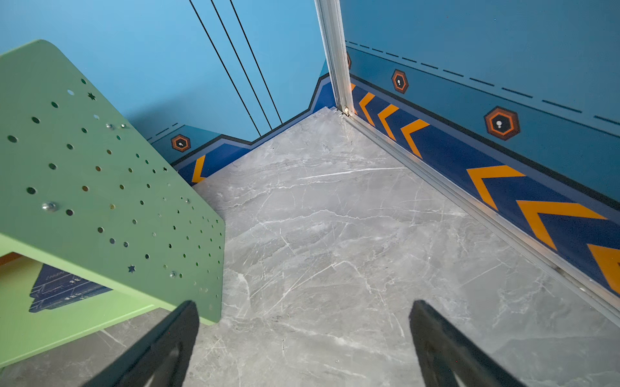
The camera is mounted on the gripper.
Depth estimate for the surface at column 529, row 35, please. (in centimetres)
23.1 cm
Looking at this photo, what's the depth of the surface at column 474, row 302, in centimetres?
27.5 cm
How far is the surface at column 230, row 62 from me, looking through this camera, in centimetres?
50.7 cm
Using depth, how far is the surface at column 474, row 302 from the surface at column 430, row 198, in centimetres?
15.6 cm
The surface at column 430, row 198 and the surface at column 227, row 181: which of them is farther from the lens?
the surface at column 227, row 181
